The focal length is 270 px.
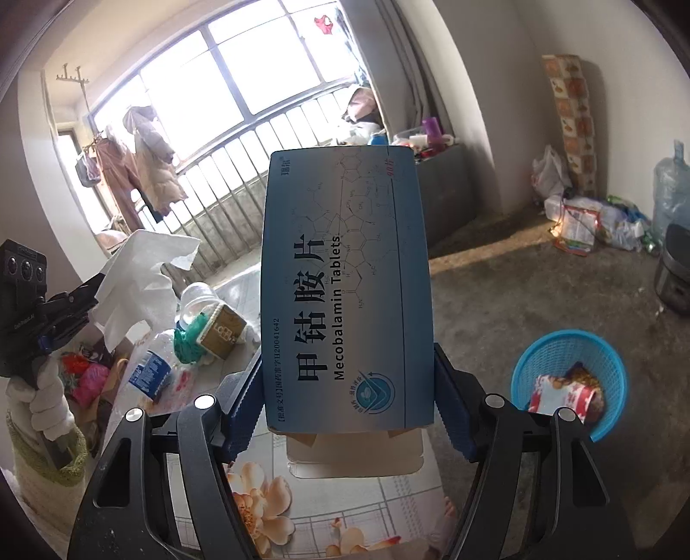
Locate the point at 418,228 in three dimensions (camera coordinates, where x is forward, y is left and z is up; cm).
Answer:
(11.5, -2.9, 2.5)

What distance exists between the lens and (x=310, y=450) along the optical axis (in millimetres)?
121

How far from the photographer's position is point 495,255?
3.308ft

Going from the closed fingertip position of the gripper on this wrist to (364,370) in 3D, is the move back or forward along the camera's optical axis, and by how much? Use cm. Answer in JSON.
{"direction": "back", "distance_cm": 2.5}

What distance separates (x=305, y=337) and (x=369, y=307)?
2.9 centimetres

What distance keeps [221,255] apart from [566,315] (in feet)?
8.842

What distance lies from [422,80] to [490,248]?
0.951m

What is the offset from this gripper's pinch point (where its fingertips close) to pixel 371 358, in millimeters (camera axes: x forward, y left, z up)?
(-24, -6, 6)

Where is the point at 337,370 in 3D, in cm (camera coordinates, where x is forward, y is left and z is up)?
(10.4, 0.7, -3.5)

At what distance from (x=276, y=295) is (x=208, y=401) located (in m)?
0.053

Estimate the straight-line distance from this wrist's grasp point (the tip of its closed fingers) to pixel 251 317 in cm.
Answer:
38.8

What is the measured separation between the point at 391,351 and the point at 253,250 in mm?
2563

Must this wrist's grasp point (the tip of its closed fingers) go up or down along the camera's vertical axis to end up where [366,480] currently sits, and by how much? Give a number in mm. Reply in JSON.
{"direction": "down", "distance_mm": 129}

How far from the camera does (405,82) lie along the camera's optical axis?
1.090 metres

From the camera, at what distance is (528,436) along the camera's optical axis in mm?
58

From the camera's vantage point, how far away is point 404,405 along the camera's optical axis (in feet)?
0.336

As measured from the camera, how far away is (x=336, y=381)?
0.338 feet

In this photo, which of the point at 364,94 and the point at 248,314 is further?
the point at 364,94

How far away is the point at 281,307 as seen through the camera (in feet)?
0.353

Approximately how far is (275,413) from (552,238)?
1250 mm

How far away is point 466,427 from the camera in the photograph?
6.6 centimetres

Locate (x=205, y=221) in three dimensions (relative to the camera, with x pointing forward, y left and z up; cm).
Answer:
(220.1, 141.6, 60.1)

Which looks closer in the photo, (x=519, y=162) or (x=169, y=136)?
(x=519, y=162)

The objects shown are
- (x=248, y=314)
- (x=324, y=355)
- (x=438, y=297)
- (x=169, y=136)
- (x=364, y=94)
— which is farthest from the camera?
(x=169, y=136)

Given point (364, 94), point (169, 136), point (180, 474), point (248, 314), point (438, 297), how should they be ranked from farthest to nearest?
point (169, 136), point (364, 94), point (438, 297), point (248, 314), point (180, 474)

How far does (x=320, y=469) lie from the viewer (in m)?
0.119

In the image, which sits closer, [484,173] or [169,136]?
[484,173]
